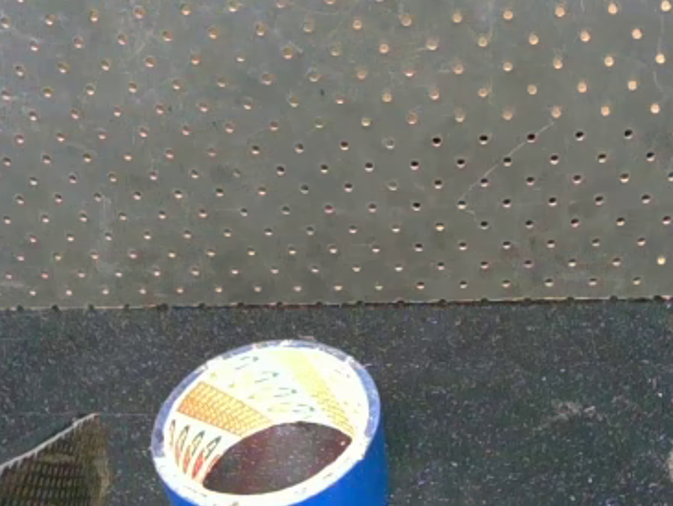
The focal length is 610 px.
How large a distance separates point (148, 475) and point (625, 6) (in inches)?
12.55

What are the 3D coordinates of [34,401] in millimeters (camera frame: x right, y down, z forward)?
(-165, 81, 349)

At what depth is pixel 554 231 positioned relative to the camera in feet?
1.107

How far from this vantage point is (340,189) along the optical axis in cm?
34.8

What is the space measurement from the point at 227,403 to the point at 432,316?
0.452ft

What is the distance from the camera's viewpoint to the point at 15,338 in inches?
15.76

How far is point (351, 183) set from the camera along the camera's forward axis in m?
0.346

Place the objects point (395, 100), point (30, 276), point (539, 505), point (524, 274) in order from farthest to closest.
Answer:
point (30, 276), point (524, 274), point (395, 100), point (539, 505)

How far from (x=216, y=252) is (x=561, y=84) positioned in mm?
224

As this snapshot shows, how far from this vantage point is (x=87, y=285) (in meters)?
0.411

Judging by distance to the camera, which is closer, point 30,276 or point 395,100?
point 395,100

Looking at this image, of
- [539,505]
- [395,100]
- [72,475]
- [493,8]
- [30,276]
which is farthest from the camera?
[30,276]

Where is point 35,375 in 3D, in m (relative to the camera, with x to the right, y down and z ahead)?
(-0.173, 0.071, 0.367)

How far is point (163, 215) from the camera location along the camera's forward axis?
37.7cm

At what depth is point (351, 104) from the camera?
324mm

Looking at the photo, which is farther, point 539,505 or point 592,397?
point 592,397

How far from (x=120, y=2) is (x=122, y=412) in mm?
215

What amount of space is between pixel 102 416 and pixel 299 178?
0.165 meters

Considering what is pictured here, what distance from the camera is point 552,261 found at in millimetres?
346

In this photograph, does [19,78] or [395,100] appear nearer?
[395,100]

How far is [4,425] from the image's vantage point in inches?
13.20

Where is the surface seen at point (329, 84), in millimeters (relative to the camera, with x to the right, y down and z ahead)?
(-3, -90, 321)

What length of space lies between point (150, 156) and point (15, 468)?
0.300m
